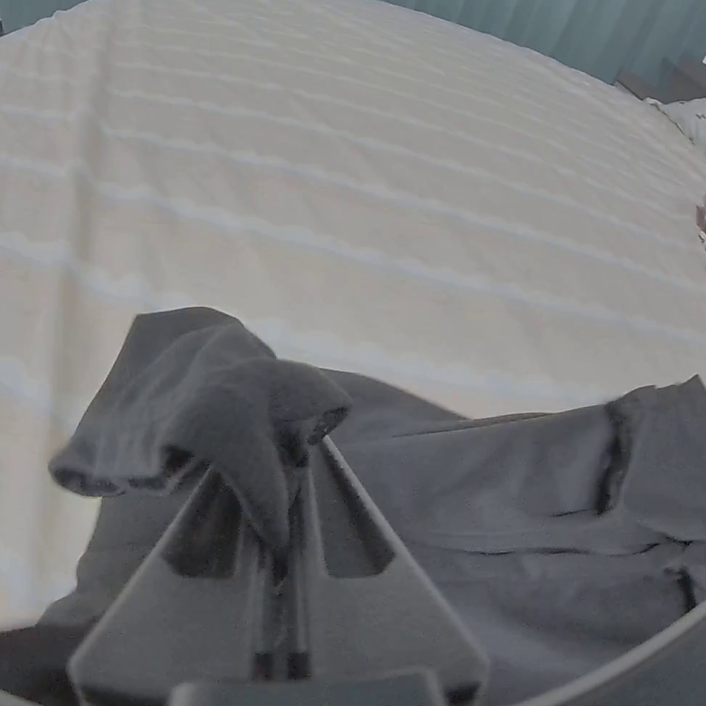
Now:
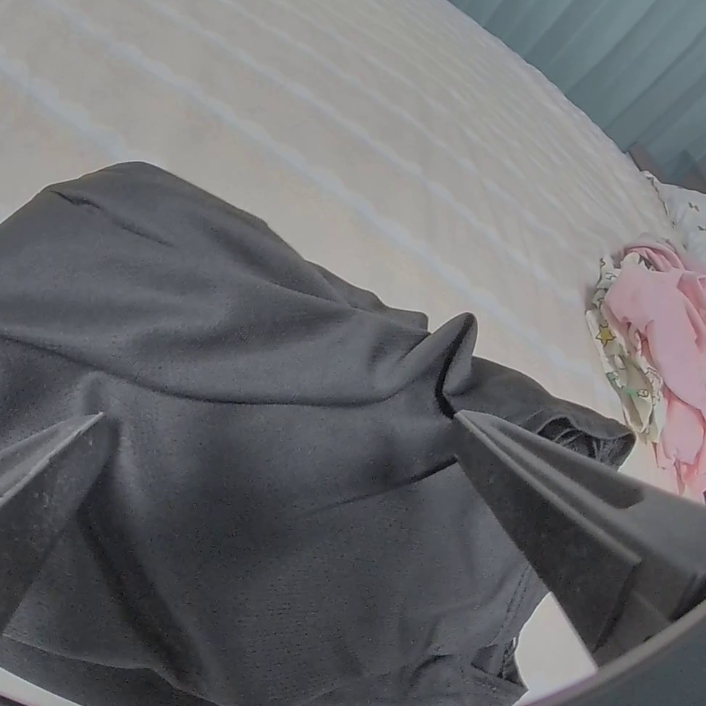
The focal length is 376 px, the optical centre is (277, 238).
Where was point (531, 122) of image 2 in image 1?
[588, 126]
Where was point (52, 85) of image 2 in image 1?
[421, 356]
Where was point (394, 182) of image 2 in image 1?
[614, 280]
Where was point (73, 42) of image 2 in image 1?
[373, 286]
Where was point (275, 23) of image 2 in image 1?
[438, 154]
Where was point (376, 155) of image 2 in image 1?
[592, 262]
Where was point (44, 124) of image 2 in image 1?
[460, 403]
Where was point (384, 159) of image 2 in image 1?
[596, 262]
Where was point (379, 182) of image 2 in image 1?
[610, 287]
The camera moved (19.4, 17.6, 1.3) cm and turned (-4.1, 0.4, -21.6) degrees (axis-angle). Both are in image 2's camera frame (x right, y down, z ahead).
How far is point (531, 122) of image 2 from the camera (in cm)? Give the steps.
Same point in image 1: (588, 126)
Lens distortion: too large to triangulate
Estimated depth ≈ 54.3 cm
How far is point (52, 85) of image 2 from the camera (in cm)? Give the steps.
Same point in image 1: (421, 356)
Lens distortion: too large to triangulate
Estimated depth ≈ 20.2 cm
